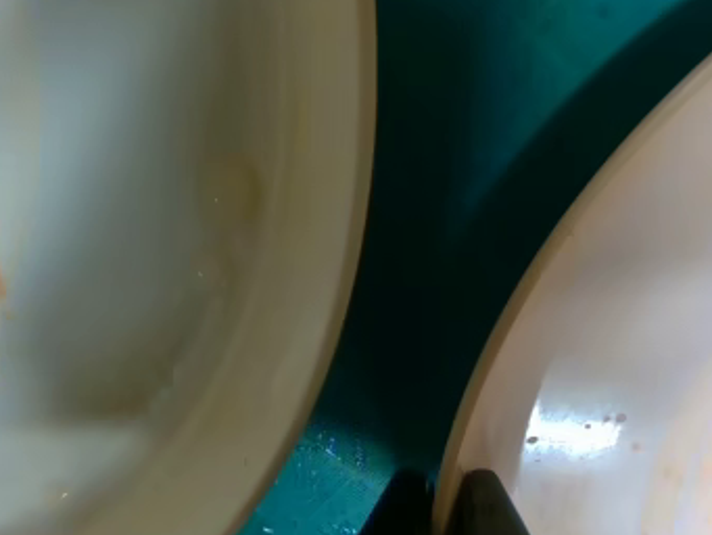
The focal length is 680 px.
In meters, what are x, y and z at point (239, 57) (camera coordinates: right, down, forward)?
(-0.013, -0.024, 0.081)

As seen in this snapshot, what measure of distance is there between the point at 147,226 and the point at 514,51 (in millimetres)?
50

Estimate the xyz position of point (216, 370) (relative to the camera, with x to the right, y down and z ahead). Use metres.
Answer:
(-0.018, 0.014, 0.095)

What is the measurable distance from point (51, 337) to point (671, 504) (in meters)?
0.090

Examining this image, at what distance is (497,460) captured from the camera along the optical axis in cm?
9.2

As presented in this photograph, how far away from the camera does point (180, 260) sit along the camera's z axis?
0.090 metres

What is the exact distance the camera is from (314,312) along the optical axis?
0.091 metres

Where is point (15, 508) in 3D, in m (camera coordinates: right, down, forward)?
(-0.049, 0.035, 0.105)

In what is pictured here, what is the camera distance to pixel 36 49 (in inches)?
3.23

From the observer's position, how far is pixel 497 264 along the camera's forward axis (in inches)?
3.39

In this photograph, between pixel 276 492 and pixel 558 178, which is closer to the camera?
pixel 558 178

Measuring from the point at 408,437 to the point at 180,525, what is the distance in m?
0.036

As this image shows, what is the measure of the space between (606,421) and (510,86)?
0.047 m

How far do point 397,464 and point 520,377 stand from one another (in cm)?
2.5

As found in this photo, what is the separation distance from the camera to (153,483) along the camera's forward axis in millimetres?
101

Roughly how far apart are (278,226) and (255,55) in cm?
2.1

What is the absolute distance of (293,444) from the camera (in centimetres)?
9.8

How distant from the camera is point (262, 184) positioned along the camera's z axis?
0.086m

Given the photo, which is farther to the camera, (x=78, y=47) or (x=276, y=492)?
(x=276, y=492)

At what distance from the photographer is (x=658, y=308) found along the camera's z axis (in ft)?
0.275

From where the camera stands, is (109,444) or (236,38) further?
(109,444)
